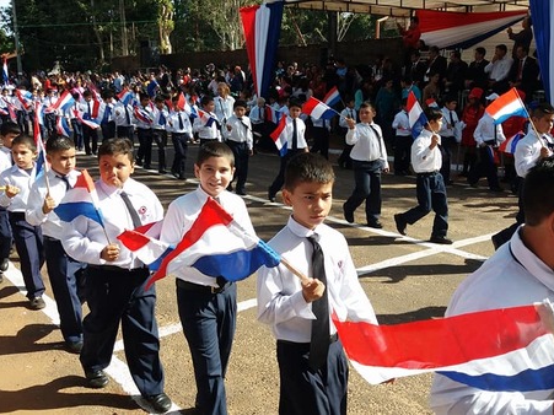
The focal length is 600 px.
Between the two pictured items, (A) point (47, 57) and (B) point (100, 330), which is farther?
(A) point (47, 57)

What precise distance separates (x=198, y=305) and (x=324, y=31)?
48.4 m

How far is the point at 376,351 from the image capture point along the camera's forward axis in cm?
207

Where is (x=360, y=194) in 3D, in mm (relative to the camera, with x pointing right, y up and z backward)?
(1261, 194, -8992)

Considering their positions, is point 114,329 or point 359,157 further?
point 359,157

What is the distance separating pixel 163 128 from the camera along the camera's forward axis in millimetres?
15024

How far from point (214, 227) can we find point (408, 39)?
56.6 feet

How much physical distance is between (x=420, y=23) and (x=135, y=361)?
17.0 metres

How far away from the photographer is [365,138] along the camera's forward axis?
8.92m

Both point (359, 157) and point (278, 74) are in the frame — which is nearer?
point (359, 157)

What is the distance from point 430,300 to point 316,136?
10557 millimetres

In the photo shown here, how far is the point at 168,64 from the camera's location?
35652mm

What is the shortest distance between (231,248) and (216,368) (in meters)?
0.98

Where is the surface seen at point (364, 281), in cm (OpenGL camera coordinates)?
(96, -82, -656)

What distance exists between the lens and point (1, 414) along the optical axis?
4.12 meters

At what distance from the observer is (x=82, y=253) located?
4.02m

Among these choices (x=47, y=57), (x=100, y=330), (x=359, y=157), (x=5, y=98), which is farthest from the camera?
(x=47, y=57)

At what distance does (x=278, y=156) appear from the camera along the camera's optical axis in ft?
58.0

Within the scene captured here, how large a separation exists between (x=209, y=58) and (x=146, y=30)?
62.9ft

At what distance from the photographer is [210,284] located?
142 inches

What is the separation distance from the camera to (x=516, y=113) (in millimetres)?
7021

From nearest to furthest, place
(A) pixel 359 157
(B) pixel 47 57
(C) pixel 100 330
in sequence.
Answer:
(C) pixel 100 330 → (A) pixel 359 157 → (B) pixel 47 57

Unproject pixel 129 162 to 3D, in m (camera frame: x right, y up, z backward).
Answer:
(-1.06, 0.32, -4.32)
